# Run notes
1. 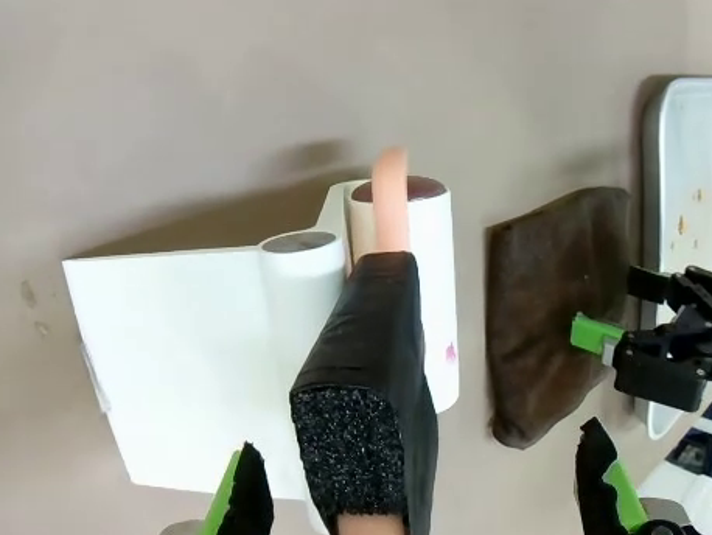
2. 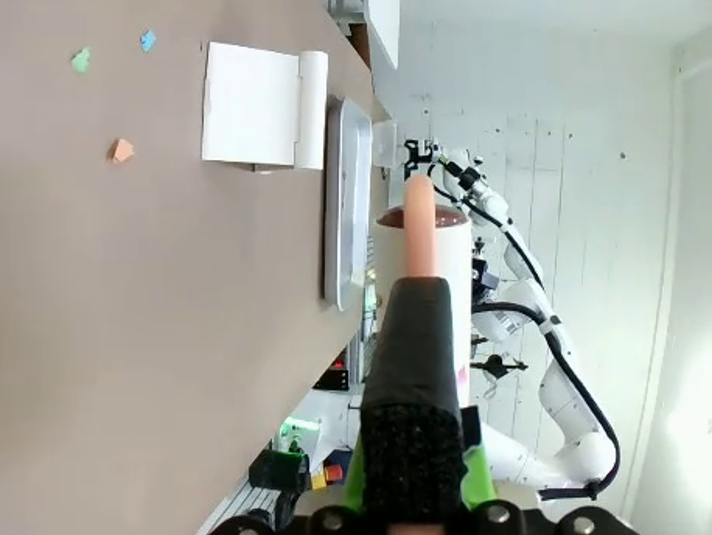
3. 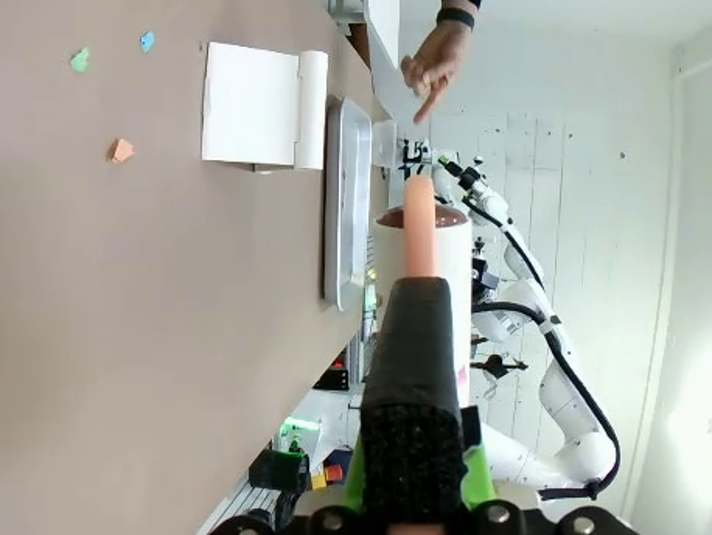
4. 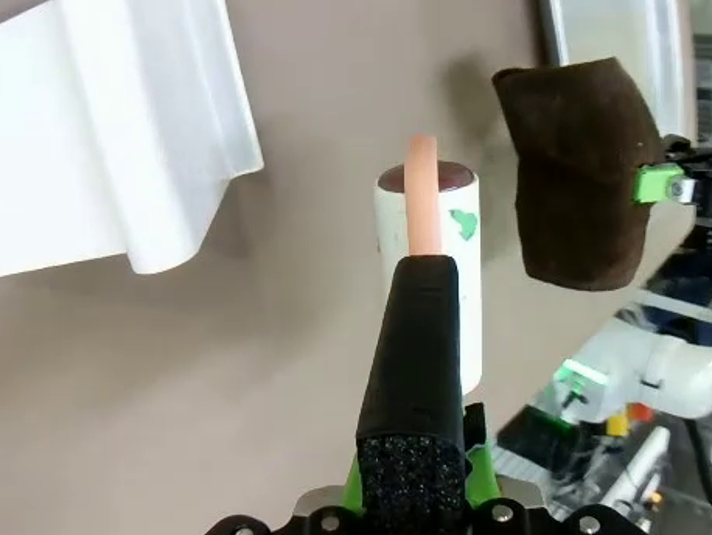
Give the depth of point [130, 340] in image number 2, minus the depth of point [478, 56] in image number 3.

-341.2 centimeters

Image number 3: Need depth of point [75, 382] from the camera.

30.4 centimeters

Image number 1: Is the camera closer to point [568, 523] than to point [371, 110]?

No

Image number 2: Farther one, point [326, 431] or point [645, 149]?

Point [645, 149]

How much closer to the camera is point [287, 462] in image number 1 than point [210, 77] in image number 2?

24.9 centimeters

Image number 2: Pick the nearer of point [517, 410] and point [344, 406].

Point [344, 406]

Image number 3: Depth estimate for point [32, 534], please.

25.4 centimeters

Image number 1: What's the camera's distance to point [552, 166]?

36.2 centimeters

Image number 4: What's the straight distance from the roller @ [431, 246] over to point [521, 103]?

21.4 centimeters

